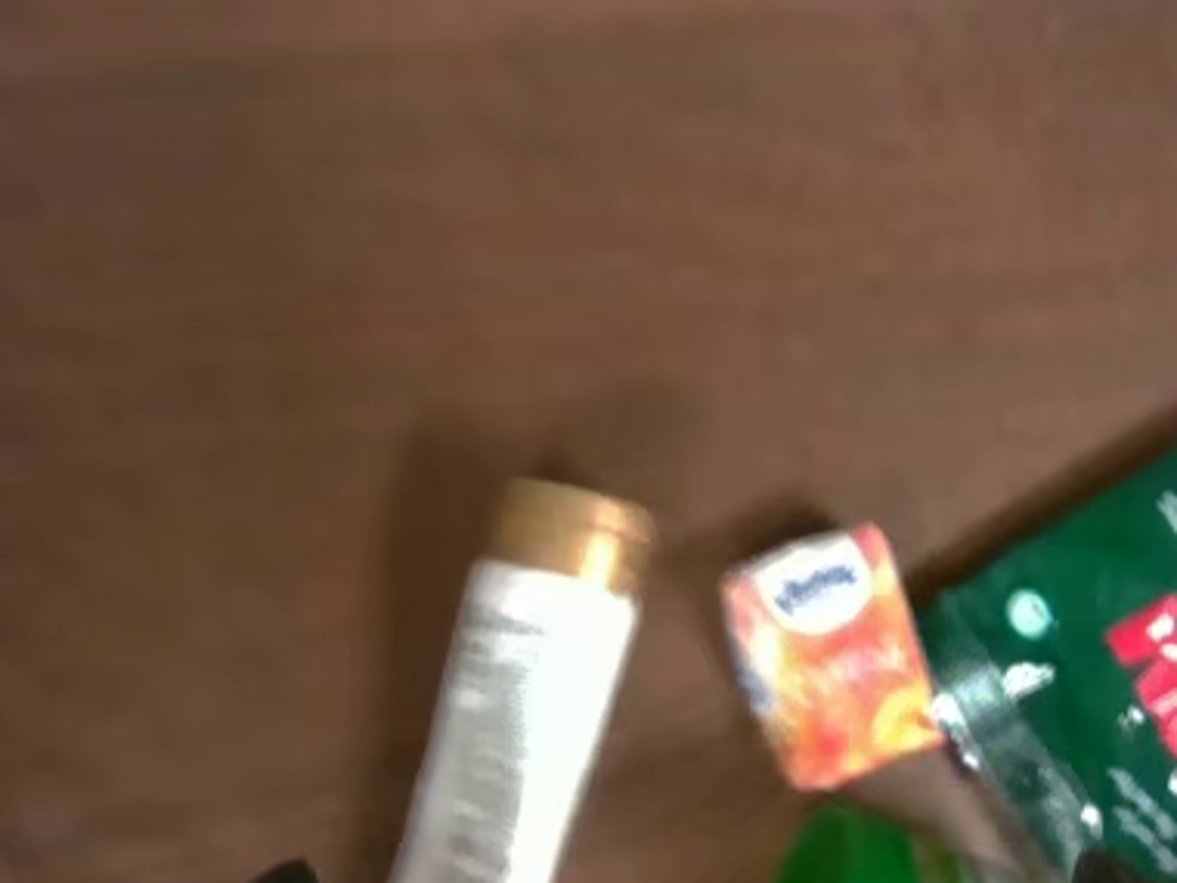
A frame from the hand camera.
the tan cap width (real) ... 1.0 inches
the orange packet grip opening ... 2.2 inches
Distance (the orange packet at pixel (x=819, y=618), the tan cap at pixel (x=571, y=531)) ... 3.3 inches
